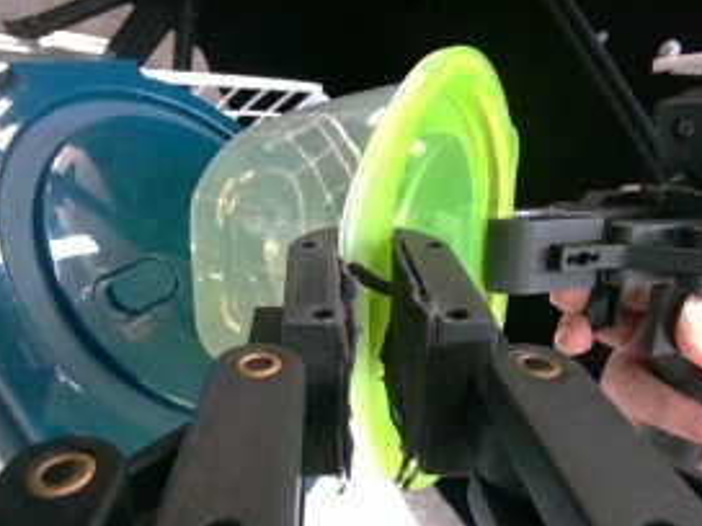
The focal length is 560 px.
What distance is there between the blue lid @ (70,272) and the surface at (58,297)? Answer: ~0.8cm
Quick check: how far is the surface at (664,243) from the surface at (148,380)? Answer: ~16.4cm
In three-dimensional space, how far apart are the surface at (120,284) and the surface at (633,233)? Answer: ~16.0cm
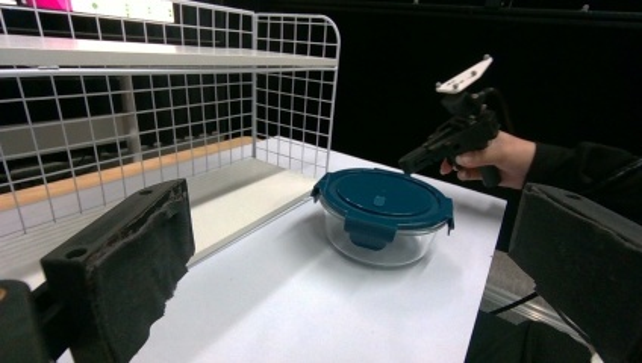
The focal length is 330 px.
What distance is there between the dark teal clip-on lid @ (382,198) and the surface at (126,189)? Answer: ~34.9cm
Quick check: how far is the surface at (583,158) from the surface at (314,156)? Answer: ~42.4cm
In three-dimensional space, how far apart are the surface at (395,139) and the surface at (458,145)? Answer: ~92.0cm
